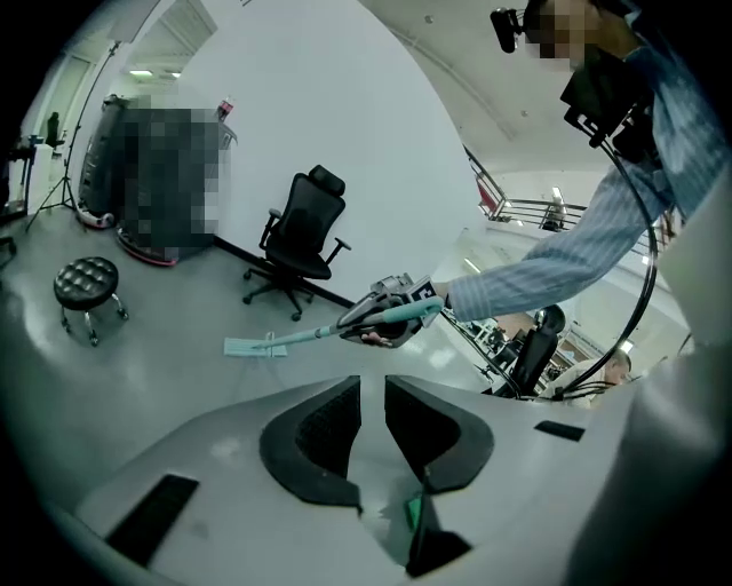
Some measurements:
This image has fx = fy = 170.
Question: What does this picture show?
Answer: It shows a fisheye view past a pair of black gripper jaws, with a person in a blue striped shirt holding a long teal tool in a room with chairs.

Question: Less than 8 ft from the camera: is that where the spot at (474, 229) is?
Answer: no

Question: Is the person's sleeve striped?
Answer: Yes, the sleeve is blue with stripes.

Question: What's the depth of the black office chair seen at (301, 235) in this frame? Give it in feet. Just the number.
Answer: 4.7

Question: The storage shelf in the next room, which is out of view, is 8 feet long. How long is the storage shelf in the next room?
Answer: 8 feet

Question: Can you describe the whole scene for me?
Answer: A wide, curved view looks out over black gripper jaws into a bright indoor space with white walls and a grey floor. A person on the right reaches in with a device on their hand and a teal stick-like tool with a flat end. A wheeled office chair and a round padded stool stand on the floor, and other people and equipment are in the background.

